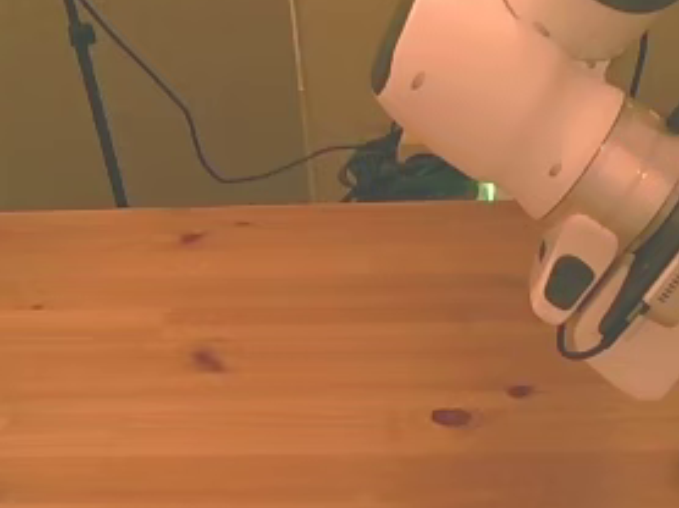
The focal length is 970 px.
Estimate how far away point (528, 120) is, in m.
0.507
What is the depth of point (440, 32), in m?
0.506
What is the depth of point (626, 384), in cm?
56.8
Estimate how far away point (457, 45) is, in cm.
50.5
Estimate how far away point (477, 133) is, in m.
0.513
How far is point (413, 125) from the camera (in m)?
0.529
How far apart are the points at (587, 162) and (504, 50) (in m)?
0.076
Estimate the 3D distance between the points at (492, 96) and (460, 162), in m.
0.045
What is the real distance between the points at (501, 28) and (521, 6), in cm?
3.6
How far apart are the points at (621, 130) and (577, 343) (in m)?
0.126
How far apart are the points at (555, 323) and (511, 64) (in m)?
0.148
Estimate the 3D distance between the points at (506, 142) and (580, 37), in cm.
7.8
